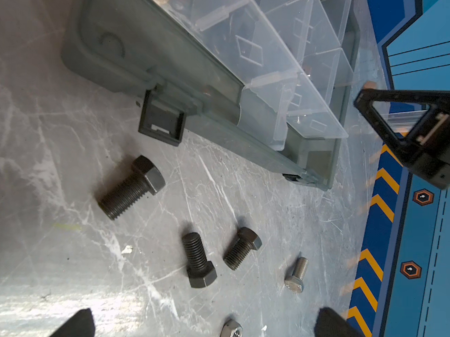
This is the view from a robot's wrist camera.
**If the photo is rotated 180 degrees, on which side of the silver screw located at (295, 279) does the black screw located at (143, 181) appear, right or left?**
right

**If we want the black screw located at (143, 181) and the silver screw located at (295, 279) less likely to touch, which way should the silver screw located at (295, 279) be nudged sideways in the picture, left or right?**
right

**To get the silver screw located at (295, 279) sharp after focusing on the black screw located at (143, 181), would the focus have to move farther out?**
yes

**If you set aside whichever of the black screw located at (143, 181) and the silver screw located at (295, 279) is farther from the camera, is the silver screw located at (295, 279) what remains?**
no

